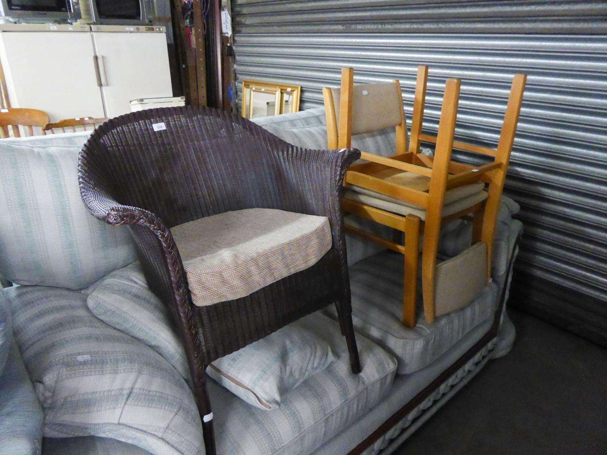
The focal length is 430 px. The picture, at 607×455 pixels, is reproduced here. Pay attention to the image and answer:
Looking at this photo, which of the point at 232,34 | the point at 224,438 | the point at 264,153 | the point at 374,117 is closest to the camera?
the point at 224,438

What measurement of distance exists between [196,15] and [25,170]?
9.98 ft

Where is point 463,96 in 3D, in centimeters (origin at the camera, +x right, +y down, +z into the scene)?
(76, -62, 207)

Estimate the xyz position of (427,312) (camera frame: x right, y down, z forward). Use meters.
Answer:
(0.41, 0.28, 1.42)

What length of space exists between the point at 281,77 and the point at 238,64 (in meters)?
0.59

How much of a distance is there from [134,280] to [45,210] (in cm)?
28

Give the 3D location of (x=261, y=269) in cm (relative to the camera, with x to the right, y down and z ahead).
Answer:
(-10, 10, 101)

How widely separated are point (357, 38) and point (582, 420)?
2.16 metres

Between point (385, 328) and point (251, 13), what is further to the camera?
point (251, 13)

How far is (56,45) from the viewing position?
2996mm

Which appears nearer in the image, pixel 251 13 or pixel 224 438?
pixel 224 438

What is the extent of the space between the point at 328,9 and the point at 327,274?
81.2 inches

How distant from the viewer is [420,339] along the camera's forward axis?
136 centimetres

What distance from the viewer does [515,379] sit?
1724 millimetres

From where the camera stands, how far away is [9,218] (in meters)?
1.08

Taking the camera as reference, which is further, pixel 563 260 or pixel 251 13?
pixel 251 13

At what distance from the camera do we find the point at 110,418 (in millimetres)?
836

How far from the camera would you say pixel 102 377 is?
857 mm

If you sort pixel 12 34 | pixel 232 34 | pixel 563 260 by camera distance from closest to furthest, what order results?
pixel 563 260, pixel 12 34, pixel 232 34

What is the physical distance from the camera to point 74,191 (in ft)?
3.80

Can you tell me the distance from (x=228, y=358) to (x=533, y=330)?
158 centimetres

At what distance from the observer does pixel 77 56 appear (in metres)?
3.10

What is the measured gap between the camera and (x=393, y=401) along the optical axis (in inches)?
52.4
